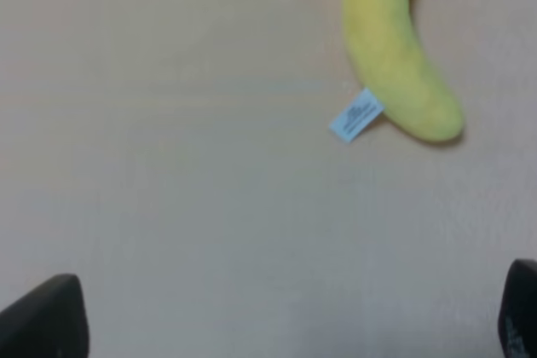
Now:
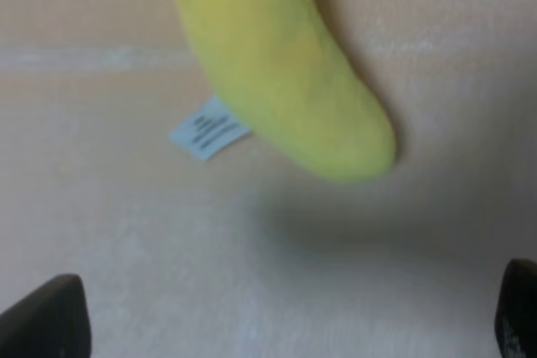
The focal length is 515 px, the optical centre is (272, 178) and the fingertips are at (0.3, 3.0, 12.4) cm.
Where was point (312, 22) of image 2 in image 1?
[412, 34]
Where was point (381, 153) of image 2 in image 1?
[456, 120]
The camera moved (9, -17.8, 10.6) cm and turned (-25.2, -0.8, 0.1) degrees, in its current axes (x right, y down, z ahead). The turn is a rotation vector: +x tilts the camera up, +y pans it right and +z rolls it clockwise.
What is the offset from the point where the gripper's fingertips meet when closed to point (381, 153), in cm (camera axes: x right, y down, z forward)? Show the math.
Match in image 1: (456, 120)
Lens distortion: small
Corrected for the turn = (456, 120) rotated by (25.2, 0.8, -0.1) degrees = (496, -141)
Shift in y = -141 - 153 = -294 px
Pixels from centre = -141 - 178 = -319 px
Depth = (focal length * move down - pixels from centre * move ahead) / shift = (515 * (-17.8) - (-319) * 10.6) / (-294) = (-9167 - (-3381.4)) / (-294) = -5785.6 / (-294) = 19.7 cm
Right of the camera = (x - centre x) * depth / focal length = (381 - 272) * 19.7 / 515 = 4.2 cm
Down from the camera = (y - centre y) * depth / focal length = (153 - 178) * 19.7 / 515 = -1.0 cm
Offset = (right, down, depth) - fingertips = (4.2, -1.0, 19.7) - (0.3, 3.0, 12.4) = (3.9, -4.0, 7.3) cm
Between the fingers? no
